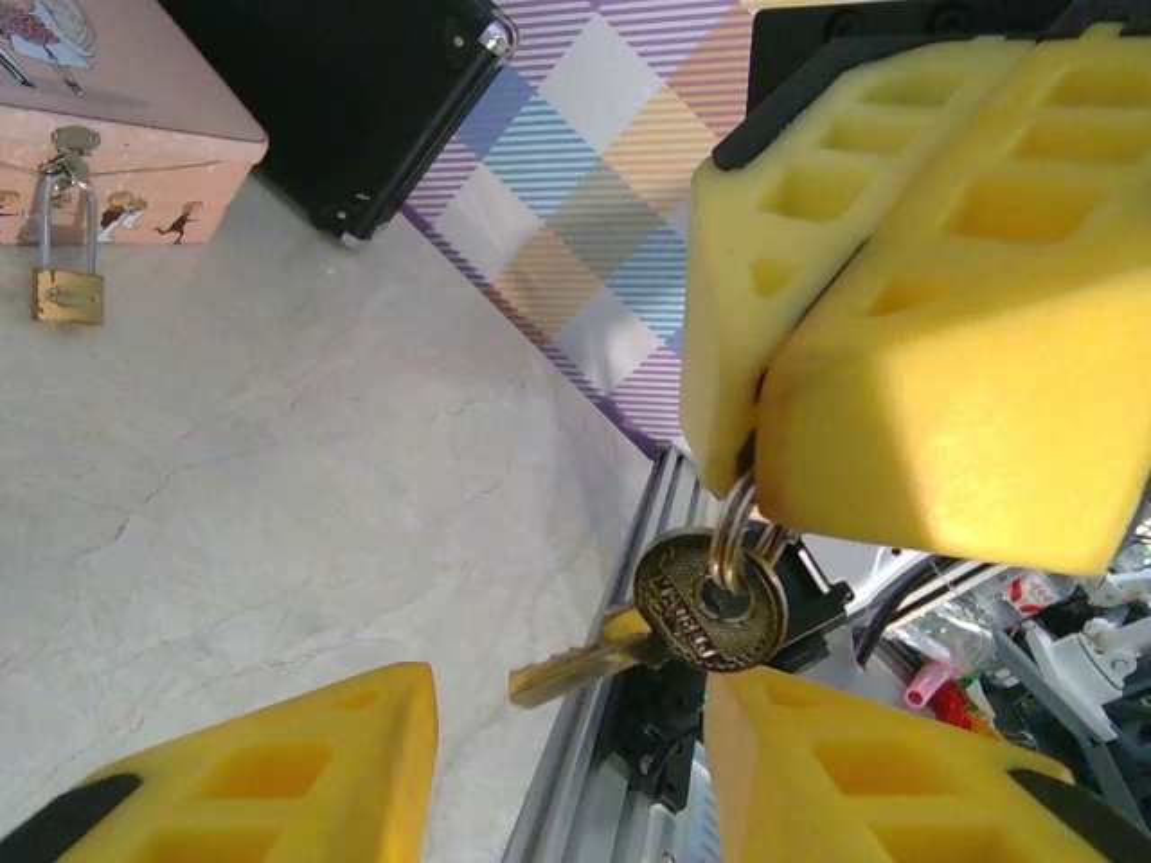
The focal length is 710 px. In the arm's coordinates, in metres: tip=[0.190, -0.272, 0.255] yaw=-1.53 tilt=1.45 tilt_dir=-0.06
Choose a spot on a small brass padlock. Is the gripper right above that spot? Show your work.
Small brass padlock: at (67, 288)
Going straight down, the gripper lands: below the picture
Gap right in the picture ≈ -0.156 m
Gap up in the picture ≈ 0.272 m
Picture right, in the arm's axes = (cos(yaw), sin(yaw)) = (cos(-1.53), sin(-1.53)) = (0.041, -0.999)
Picture up, in the arm's axes = (-sin(yaw), cos(yaw)) = (0.999, 0.041)
Move = gap right × picture right + gap up × picture up = -0.156 × (0.041, -0.999) + 0.272 × (0.999, 0.041) = (0.265, 0.167) m
New position = tip + move = (0.190, -0.272) + (0.265, 0.167) = (0.455, -0.105) m
Distance to move = √(0.265² + 0.167²) = 0.313 m
Lined up (within 0.02 m)? 0.313 ≥ 0.02, so no
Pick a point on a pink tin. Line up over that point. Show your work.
Pink tin: at (126, 144)
Going straight down, the gripper lands: below the picture
Gap right in the picture ≈ -0.174 m
Gap up in the picture ≈ 0.326 m
Picture right, in the arm's axes = (cos(yaw), sin(yaw)) = (cos(-1.53), sin(-1.53)) = (0.041, -0.999)
Picture up, in the arm's axes = (-sin(yaw), cos(yaw)) = (0.999, 0.041)
Move = gap right × picture right + gap up × picture up = -0.174 × (0.041, -0.999) + 0.326 × (0.999, 0.041) = (0.319, 0.187) m
New position = tip + move = (0.190, -0.272) + (0.319, 0.187) = (0.509, -0.085) m
Distance to move = √(0.319² + 0.187²) = 0.370 m
Lined up before the move (within 0.02 m)? 0.370 ≥ 0.02, so no
